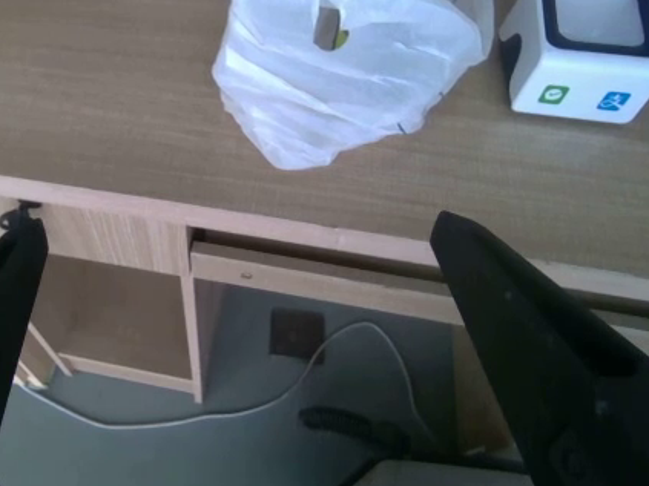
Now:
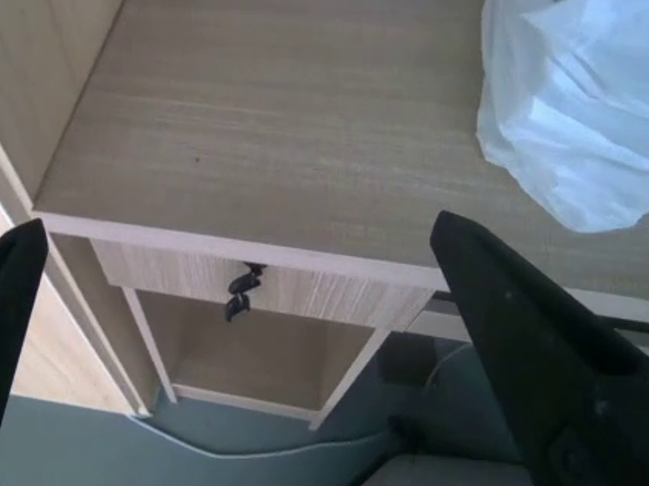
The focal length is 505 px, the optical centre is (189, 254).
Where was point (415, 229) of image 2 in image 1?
[146, 166]
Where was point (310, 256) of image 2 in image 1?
[52, 188]
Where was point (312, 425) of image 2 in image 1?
[196, 397]
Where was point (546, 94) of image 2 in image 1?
[233, 42]
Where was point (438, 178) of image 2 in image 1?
[180, 125]
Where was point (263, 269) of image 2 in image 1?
[38, 207]
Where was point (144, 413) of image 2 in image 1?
[37, 384]
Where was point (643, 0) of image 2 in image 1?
out of view
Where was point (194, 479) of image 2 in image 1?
[81, 447]
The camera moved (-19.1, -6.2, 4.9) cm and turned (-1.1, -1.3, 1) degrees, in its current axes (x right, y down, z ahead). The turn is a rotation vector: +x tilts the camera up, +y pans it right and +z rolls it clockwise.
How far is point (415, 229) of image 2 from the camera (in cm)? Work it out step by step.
In image 1: (146, 166)
Lens distortion: small
Without the rotation = (146, 166) rotated by (1.1, 1.3, -1) degrees = (156, 157)
Disparity in x = 156 - 415 = -259 px
Pixels from centre = 156 - 189 = -33 px
Depth = (focal length * move right - pixels from centre * move ahead) / disparity = (505 * (-19.1) - (-33) * 4.9) / (-259) = (-9645.5 - (-161.7)) / (-259) = -9483.8 / (-259) = 36.6 cm
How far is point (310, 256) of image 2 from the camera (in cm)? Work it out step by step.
In image 1: (52, 188)
Lens distortion: small
Without the rotation = (52, 188) rotated by (1.1, 1.3, -1) degrees = (63, 181)
Disparity in x = 63 - 310 = -247 px
Pixels from centre = 63 - 189 = -126 px
Depth = (focal length * move right - pixels from centre * move ahead) / disparity = (505 * (-19.1) - (-126) * 4.9) / (-247) = (-9645.5 - (-617.4)) / (-247) = -9028.1 / (-247) = 36.6 cm
